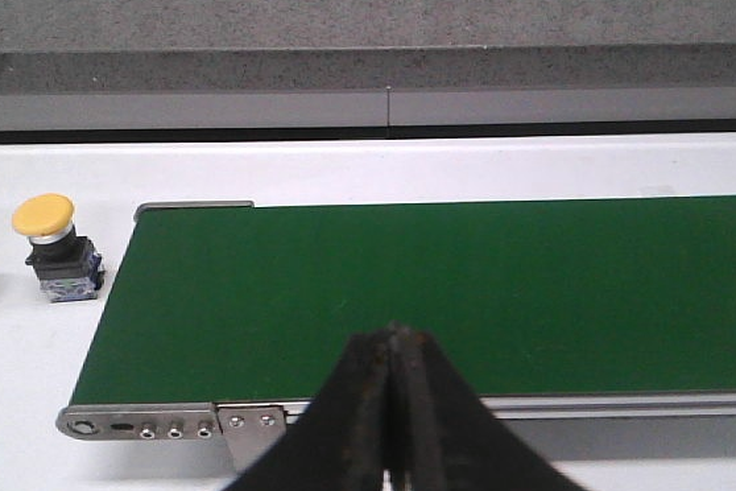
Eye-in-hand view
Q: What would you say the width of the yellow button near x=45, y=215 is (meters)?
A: 0.04
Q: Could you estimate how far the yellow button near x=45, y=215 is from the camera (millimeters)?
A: 426
